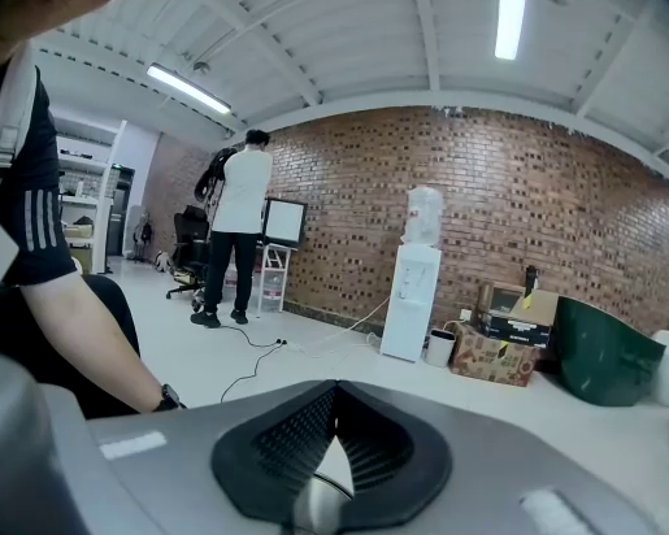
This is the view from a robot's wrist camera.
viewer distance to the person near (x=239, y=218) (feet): 5
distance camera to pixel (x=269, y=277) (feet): 7
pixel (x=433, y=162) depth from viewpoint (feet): 5
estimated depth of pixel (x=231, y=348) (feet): 4
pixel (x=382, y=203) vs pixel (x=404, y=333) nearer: pixel (x=404, y=333)
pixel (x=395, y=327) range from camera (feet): 4
